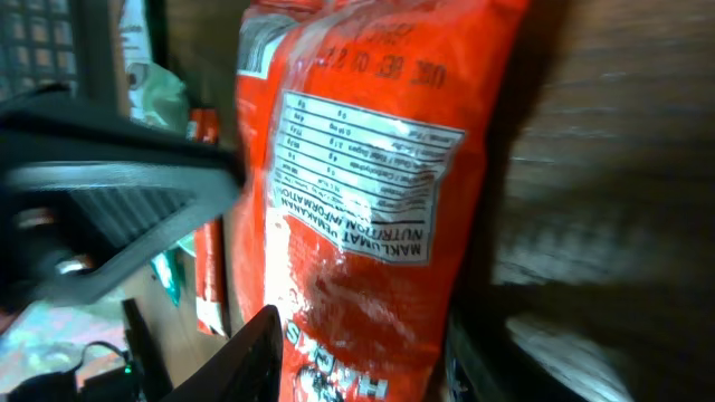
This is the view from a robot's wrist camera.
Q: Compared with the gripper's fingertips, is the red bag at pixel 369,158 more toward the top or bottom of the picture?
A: The red bag at pixel 369,158 is nearer the top of the picture than the gripper's fingertips.
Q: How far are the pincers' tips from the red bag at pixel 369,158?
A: The distance from the fingertips to the red bag at pixel 369,158 is 50 millimeters.
